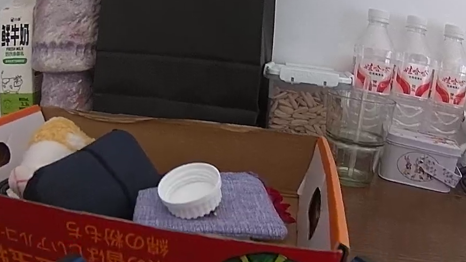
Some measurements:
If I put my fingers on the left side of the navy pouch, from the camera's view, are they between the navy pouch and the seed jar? no
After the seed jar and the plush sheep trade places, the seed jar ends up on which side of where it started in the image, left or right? left
